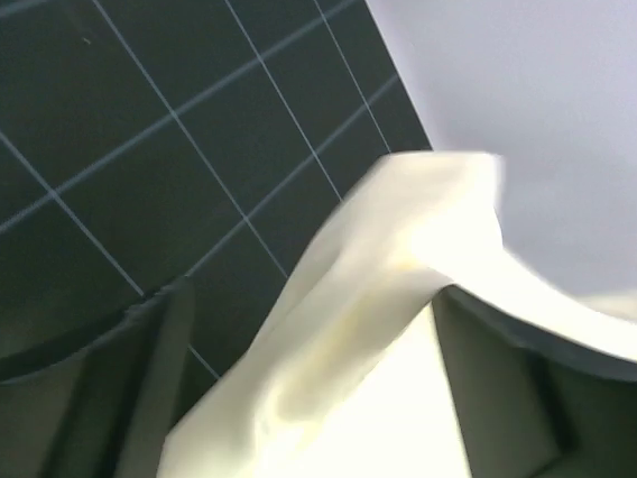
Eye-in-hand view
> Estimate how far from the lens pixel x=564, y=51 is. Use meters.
0.446 m
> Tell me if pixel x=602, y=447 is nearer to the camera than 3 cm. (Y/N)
N
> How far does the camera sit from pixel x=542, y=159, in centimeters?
53.7 cm
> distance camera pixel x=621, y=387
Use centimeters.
5.9 cm
